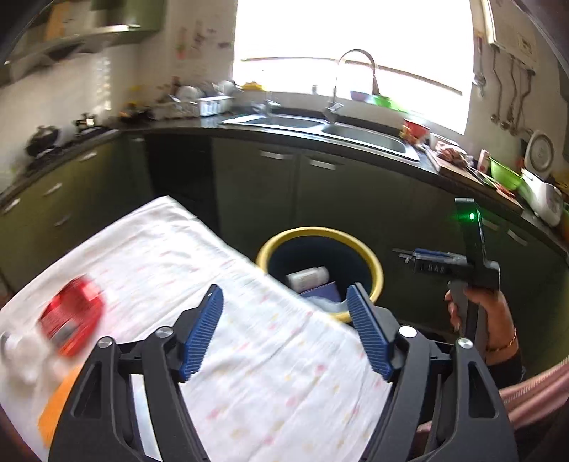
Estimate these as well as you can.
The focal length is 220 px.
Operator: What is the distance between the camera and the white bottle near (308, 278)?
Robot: about 44.8 centimeters
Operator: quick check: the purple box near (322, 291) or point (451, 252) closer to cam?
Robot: the purple box near (322, 291)
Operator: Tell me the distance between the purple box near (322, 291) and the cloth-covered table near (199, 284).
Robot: about 24.7 centimeters
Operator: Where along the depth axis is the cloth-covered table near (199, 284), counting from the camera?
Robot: about 28.4 centimeters
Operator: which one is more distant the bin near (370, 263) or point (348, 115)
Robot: point (348, 115)
